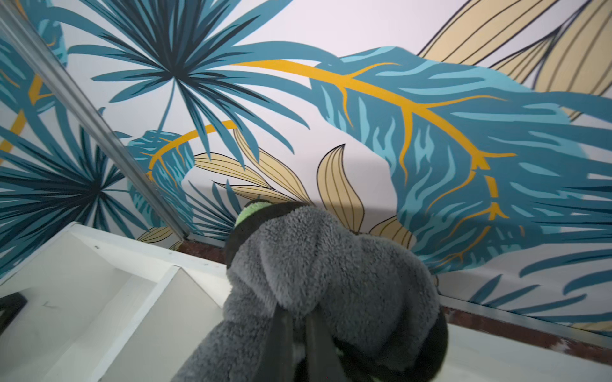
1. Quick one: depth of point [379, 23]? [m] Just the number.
0.234
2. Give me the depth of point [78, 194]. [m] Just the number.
0.503
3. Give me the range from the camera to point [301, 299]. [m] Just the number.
0.077
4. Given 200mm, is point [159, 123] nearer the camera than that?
No.
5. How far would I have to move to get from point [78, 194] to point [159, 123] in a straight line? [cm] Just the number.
26.8
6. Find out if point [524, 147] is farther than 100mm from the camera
Yes.
